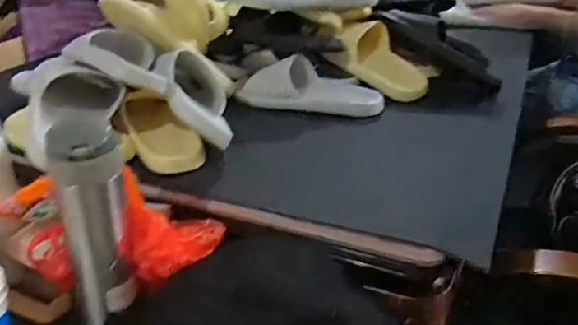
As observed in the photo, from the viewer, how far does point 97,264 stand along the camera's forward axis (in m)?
0.53

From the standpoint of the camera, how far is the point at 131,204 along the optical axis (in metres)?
0.53

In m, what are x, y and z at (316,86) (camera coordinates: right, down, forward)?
(0.046, -0.130, 0.904)

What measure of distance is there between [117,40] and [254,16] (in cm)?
23.6

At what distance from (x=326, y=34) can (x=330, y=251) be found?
0.46m

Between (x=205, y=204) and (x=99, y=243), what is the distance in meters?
0.13

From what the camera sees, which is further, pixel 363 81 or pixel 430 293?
pixel 363 81

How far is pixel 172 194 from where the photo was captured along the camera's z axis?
633mm

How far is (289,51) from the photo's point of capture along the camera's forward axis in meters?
0.93

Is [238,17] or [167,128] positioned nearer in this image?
[167,128]

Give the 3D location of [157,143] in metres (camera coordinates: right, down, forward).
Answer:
(-0.182, -0.026, 0.725)

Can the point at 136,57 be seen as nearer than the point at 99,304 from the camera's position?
No

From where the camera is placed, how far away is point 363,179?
117.1 cm

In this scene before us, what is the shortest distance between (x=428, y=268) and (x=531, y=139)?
2.622 feet

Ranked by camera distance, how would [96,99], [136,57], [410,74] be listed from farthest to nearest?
1. [410,74]
2. [136,57]
3. [96,99]

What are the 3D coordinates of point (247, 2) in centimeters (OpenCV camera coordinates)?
(-7.0, -26.6, 87.7)

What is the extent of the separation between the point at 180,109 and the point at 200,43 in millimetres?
278

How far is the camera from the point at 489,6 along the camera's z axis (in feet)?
4.41

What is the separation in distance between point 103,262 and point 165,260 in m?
0.06

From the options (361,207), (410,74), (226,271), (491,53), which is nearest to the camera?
(226,271)

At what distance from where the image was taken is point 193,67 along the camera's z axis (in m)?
0.81

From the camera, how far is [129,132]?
73.8 cm

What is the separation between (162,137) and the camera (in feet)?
2.39
